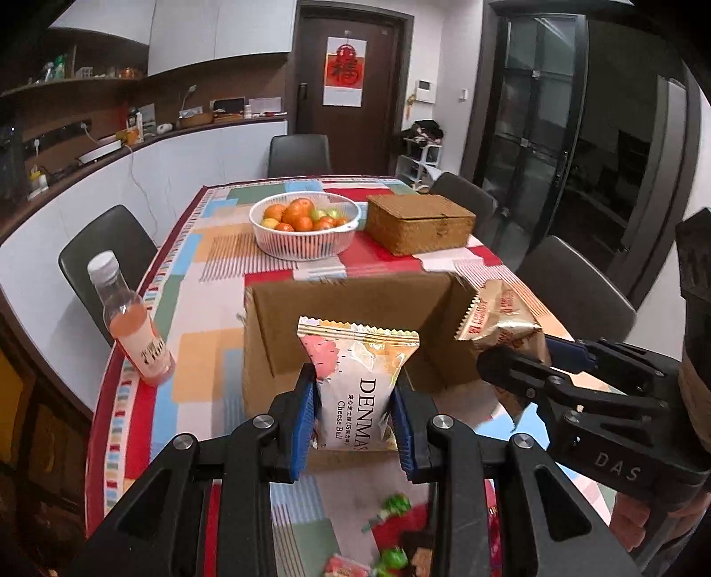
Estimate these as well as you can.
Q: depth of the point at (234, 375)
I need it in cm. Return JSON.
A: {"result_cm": 34.0}
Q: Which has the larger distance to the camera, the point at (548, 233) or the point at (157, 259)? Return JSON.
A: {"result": "point at (548, 233)"}
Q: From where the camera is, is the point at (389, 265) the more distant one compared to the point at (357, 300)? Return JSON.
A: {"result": true}
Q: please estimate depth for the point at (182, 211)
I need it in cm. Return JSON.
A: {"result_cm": 166.7}
